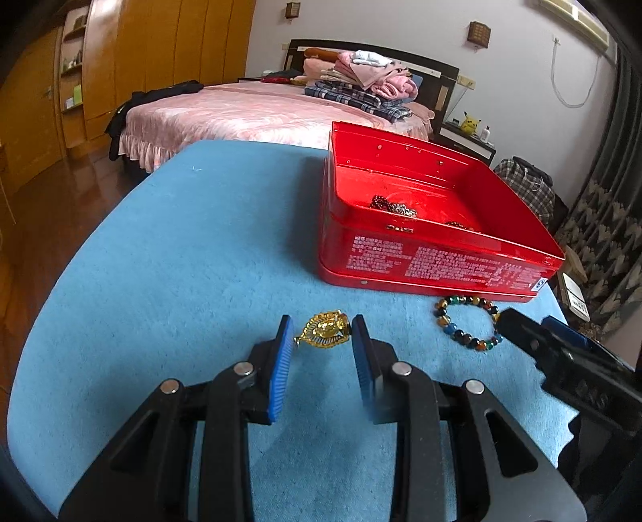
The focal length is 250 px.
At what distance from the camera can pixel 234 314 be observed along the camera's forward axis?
149 millimetres

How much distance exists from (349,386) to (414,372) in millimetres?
66

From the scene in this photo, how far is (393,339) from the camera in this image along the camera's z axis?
15.4 centimetres

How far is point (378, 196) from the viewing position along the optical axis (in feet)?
0.805

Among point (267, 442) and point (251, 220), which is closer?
point (267, 442)

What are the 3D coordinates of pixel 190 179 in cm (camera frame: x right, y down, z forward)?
(-16.2, -10.3, 26.0)

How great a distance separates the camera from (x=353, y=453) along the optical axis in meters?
0.099

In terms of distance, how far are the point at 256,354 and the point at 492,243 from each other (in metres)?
0.164

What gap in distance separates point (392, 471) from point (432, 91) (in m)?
2.441

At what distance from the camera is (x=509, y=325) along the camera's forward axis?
11.3 centimetres

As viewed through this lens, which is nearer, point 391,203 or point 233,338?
point 233,338

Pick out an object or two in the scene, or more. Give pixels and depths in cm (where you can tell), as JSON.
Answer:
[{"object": "open red tin box", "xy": [441, 257], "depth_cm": 15.5}, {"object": "gold pendant", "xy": [323, 330], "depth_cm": 12.0}, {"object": "blue-clothed table", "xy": [181, 261], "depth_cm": 17.1}, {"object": "multicoloured bead bracelet", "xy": [452, 329]}]

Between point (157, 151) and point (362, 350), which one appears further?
point (157, 151)

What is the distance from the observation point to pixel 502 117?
4.690 feet

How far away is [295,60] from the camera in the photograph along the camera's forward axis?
2145mm

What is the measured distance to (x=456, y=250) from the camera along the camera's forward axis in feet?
0.492

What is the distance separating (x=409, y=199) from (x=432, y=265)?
0.164m

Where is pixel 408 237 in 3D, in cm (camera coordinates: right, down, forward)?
(5.3, -1.6, 14.5)
